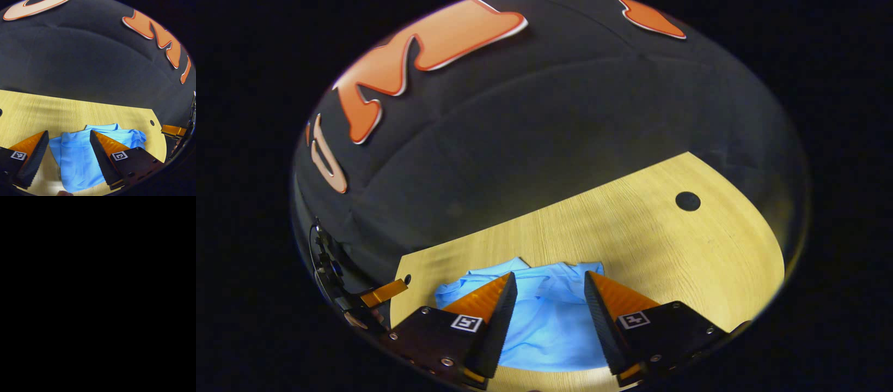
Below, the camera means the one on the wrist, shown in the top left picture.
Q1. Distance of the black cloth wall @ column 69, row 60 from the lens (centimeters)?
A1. From where the picture was taken, the black cloth wall @ column 69, row 60 is about 23.0 centimeters away.

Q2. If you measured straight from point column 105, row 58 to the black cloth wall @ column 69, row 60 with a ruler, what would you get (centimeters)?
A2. In the real scene, point column 105, row 58 and the black cloth wall @ column 69, row 60 are separated by 11.0 centimeters, point to point.

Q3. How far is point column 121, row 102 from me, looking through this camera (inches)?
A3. The camera sees point column 121, row 102 at a depth of 18.4 inches.

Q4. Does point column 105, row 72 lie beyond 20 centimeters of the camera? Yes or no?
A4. Yes

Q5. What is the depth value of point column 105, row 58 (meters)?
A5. The z-distance from the camera to point column 105, row 58 is 0.250 meters.

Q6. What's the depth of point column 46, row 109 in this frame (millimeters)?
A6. The depth of point column 46, row 109 is 283 millimeters.

